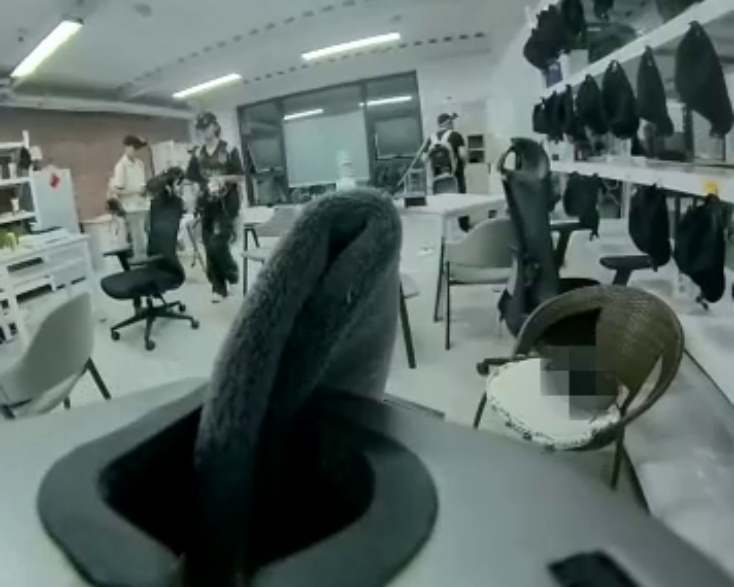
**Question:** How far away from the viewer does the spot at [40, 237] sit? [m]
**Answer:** about 1.441 m

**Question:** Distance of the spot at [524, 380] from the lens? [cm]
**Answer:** about 103.3 cm

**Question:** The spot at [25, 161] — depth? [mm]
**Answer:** about 1762 mm

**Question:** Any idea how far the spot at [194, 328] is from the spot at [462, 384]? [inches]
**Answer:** about 71.3 in

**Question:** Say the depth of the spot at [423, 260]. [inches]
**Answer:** about 138.3 in

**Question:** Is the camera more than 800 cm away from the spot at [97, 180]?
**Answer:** no

